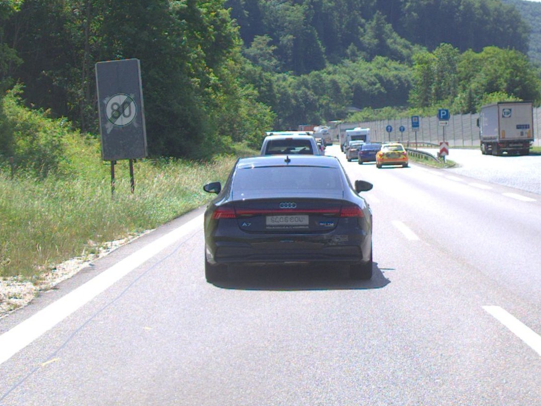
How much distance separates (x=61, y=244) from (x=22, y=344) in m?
13.7

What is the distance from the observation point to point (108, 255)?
24.9 meters

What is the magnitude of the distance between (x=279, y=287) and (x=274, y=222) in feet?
3.35

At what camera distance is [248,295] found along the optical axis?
1741 centimetres

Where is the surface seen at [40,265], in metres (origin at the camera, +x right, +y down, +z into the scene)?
(-3.00, 0.81, 22.24)

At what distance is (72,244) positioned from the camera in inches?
1077

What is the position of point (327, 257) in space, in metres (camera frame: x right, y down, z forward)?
(0.59, 0.57, 17.82)

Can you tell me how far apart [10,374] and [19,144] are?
34635 millimetres

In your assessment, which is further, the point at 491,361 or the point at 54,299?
the point at 54,299

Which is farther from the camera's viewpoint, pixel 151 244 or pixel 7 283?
pixel 151 244

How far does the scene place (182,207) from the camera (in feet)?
115

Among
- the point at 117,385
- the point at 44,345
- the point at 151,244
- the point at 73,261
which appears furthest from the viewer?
the point at 151,244

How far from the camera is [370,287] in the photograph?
18599 millimetres

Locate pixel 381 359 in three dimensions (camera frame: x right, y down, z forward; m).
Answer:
(0.80, 1.12, 12.25)

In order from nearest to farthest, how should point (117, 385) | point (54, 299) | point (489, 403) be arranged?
point (489, 403) → point (117, 385) → point (54, 299)

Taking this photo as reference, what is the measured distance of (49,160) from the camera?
4687 centimetres

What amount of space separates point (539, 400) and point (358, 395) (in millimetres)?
1109

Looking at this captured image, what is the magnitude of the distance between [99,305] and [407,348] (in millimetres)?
4621

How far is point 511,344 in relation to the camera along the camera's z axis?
13226 mm

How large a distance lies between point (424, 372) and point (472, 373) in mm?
338

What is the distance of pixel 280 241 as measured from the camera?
17853 mm

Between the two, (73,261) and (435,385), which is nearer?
(435,385)

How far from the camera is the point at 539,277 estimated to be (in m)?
20.0
